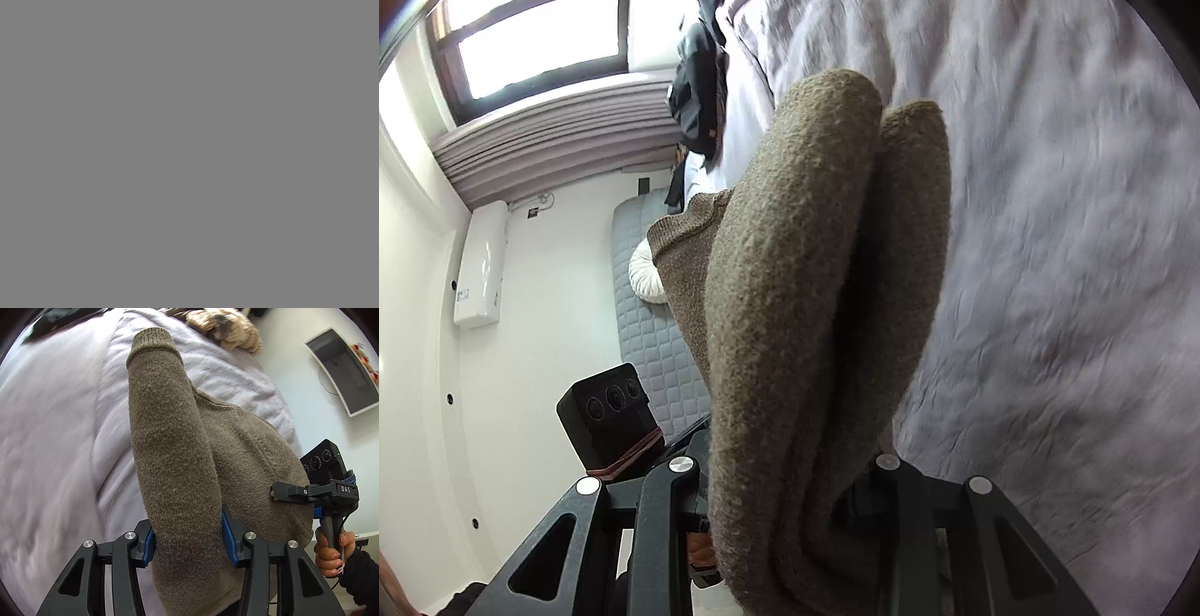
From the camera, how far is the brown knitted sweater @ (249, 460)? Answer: 6 inches
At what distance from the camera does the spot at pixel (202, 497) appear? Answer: 3 inches
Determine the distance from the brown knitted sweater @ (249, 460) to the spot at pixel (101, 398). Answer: 10 inches
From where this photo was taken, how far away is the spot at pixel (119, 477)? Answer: 7 inches
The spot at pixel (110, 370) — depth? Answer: 9 inches
